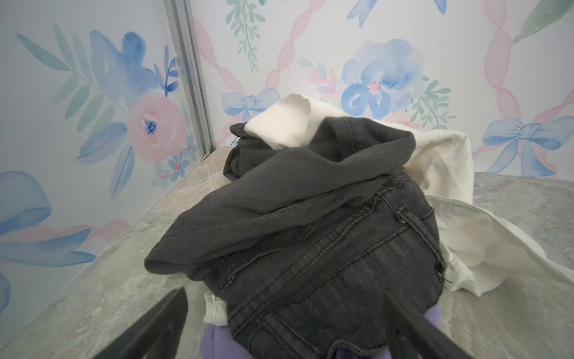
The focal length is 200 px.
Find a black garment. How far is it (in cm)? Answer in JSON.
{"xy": [320, 231], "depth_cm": 17.4}
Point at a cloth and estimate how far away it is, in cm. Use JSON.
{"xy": [489, 251], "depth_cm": 19.0}
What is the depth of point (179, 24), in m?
0.392
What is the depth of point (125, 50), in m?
0.314
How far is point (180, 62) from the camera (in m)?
0.425
